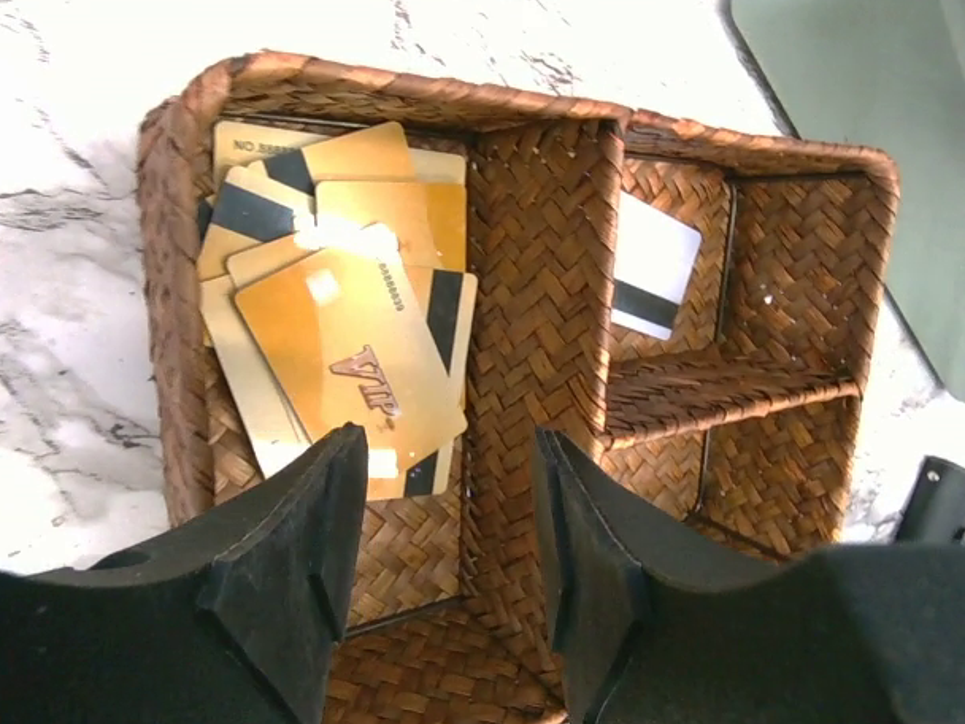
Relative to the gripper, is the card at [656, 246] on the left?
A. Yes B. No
B
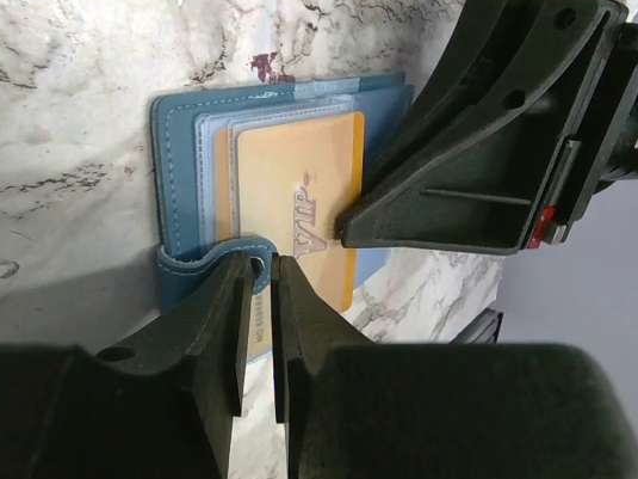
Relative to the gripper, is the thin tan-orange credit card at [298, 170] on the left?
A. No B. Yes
A
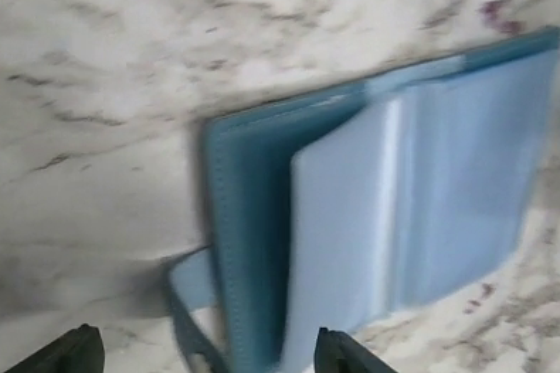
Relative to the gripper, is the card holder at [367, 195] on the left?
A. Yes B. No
B
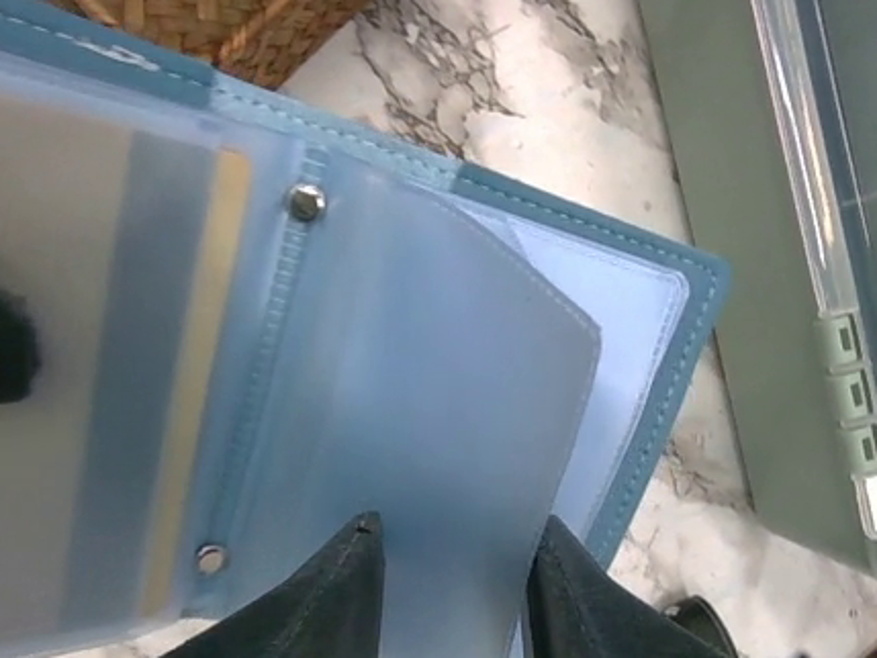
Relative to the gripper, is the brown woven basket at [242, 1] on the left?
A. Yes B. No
A
